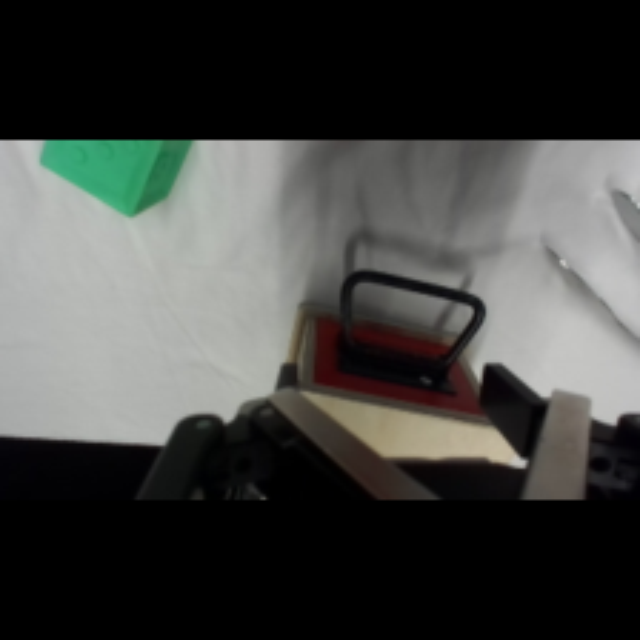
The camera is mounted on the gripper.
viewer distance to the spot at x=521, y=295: 279 mm
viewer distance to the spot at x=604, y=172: 233 mm
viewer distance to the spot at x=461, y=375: 261 mm
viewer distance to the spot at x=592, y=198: 241 mm
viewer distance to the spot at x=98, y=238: 268 mm
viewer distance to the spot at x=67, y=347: 320 mm
